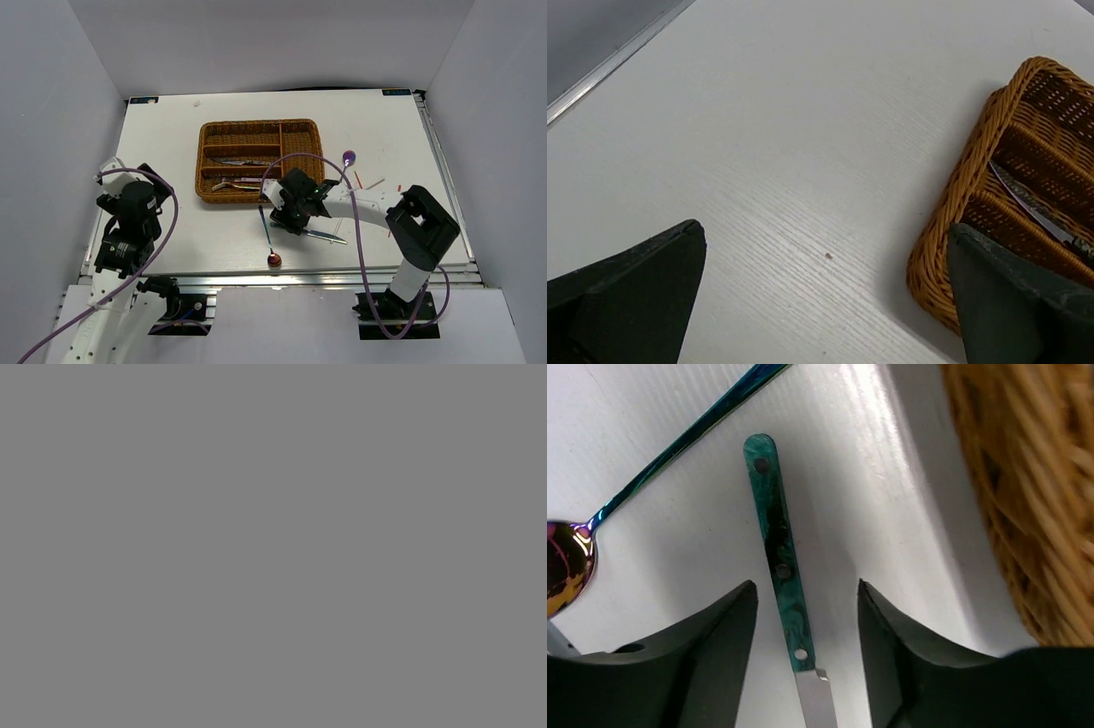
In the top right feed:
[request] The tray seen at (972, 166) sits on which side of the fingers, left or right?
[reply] right
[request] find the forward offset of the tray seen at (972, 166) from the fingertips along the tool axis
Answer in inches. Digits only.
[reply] 6.6
